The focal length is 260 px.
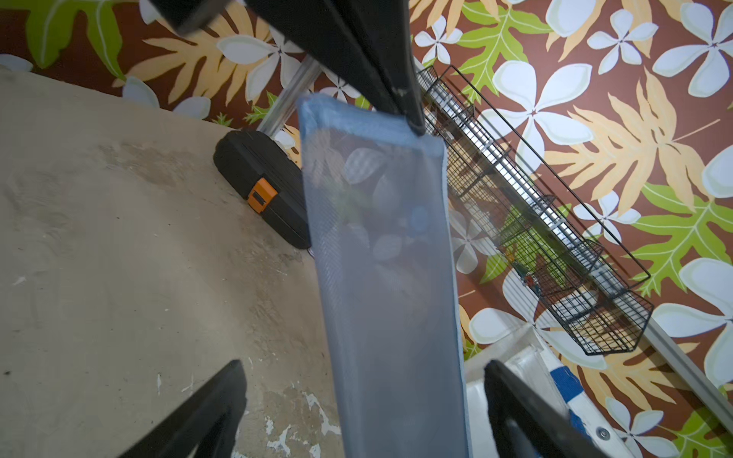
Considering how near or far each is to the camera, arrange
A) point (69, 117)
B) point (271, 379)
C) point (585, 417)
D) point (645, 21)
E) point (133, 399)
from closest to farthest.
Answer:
point (133, 399), point (271, 379), point (69, 117), point (585, 417), point (645, 21)

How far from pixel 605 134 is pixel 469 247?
0.327 m

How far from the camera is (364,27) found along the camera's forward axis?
0.076 m

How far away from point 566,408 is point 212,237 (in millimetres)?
469

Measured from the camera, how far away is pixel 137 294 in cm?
25.9

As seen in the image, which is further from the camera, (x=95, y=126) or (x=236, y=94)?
(x=236, y=94)

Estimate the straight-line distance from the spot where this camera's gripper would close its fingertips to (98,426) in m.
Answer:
0.235

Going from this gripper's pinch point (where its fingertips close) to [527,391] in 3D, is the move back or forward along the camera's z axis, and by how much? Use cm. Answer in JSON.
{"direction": "back", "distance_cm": 1.9}

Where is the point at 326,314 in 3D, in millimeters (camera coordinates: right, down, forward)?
(-13, 26, 85)

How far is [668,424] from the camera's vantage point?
1.710 ft

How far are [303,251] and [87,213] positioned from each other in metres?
0.297

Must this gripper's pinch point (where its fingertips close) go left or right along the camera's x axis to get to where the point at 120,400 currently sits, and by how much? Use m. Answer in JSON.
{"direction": "left", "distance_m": 0.196}

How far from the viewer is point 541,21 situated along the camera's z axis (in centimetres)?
51.3

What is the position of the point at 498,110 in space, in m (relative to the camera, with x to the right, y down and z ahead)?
(0.290, -0.239, 0.560)

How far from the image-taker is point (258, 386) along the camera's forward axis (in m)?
0.287

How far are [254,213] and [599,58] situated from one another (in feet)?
2.307

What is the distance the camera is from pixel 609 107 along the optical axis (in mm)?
491

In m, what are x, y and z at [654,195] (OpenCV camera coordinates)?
(0.547, -0.057, 0.483)

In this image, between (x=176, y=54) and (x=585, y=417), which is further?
(x=176, y=54)

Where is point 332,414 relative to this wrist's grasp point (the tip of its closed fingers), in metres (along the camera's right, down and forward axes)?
(-0.042, 0.173, 0.236)

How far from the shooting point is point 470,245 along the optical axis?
61.9 centimetres

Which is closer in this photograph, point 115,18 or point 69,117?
point 69,117

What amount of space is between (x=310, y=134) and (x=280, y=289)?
0.358 meters

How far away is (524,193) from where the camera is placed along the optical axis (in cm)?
53.6

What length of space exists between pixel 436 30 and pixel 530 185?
387 mm

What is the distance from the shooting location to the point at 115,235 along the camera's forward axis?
0.279 m

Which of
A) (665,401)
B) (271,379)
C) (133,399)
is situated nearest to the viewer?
(133,399)
